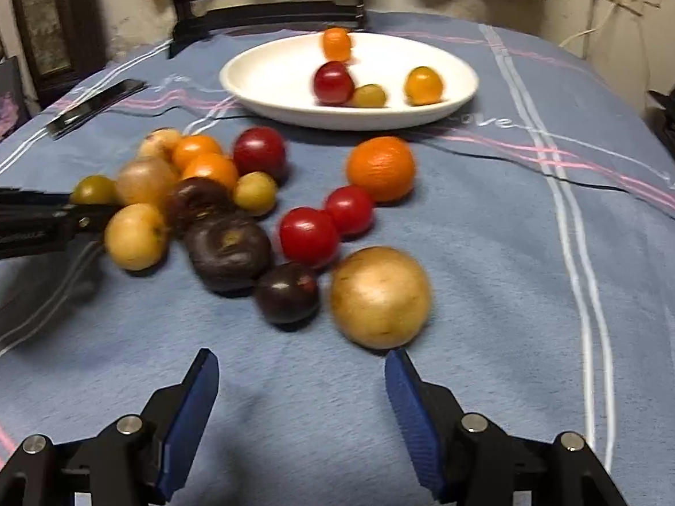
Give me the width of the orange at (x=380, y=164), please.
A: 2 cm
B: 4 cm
B: 4 cm
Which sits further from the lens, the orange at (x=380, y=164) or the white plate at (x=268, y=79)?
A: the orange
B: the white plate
B: the white plate
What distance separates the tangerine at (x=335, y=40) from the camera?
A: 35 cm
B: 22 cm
A: 35 cm
